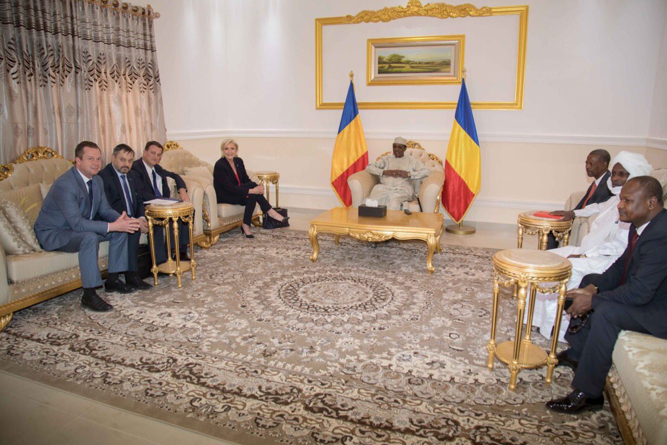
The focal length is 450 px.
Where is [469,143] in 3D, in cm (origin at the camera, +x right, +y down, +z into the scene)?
(180, -104, 595)

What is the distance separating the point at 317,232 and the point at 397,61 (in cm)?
315

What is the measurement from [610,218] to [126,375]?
3361 millimetres

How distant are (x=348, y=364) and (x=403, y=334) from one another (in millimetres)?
575

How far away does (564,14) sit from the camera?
5628 millimetres

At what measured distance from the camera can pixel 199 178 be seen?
537 cm

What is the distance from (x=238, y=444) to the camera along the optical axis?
2098 mm

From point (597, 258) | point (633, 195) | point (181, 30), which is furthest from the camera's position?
point (181, 30)

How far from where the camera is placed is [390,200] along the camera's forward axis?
5531mm

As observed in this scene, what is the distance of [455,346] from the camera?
2998mm

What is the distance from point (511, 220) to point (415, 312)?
3.43 m

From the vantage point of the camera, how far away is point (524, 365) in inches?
101

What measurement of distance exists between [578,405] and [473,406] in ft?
1.70

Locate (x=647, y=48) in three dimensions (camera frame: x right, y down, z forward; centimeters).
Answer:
(379, -209, 542)

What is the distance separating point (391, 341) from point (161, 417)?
1500mm

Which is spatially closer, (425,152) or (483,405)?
(483,405)

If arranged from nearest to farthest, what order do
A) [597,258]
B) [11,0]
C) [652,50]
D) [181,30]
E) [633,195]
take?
[633,195] → [597,258] → [11,0] → [652,50] → [181,30]

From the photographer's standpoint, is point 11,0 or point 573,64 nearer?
point 11,0

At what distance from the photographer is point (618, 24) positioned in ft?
18.0

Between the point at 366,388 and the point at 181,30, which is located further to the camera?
the point at 181,30

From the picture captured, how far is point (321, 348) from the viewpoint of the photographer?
2982mm

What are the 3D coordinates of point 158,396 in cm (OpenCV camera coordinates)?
(-96, 95, 247)

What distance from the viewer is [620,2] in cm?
542
